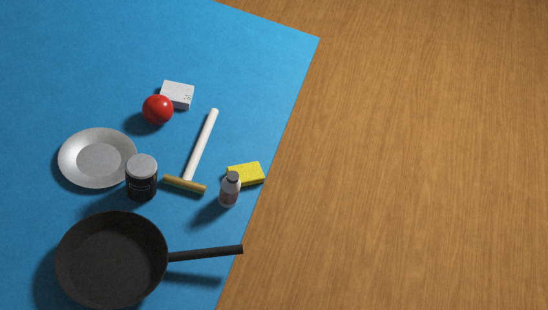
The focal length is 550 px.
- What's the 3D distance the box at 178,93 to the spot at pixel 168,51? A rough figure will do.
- 0.2 m
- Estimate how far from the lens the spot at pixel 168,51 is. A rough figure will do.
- 1.7 m
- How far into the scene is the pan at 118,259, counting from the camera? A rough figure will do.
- 1.2 m
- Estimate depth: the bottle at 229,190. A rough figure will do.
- 1.3 m
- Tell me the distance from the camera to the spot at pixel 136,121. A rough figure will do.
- 1.5 m
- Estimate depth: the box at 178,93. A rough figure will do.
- 1.5 m
